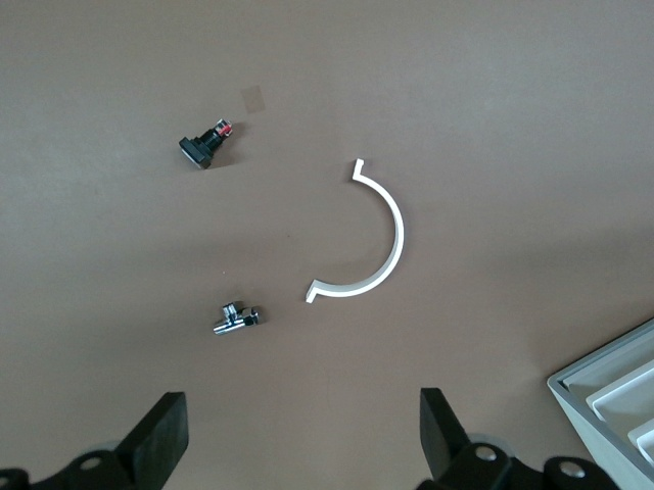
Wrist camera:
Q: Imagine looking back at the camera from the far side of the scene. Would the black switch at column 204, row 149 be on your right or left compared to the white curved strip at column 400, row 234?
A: right
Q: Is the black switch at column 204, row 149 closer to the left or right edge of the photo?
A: left
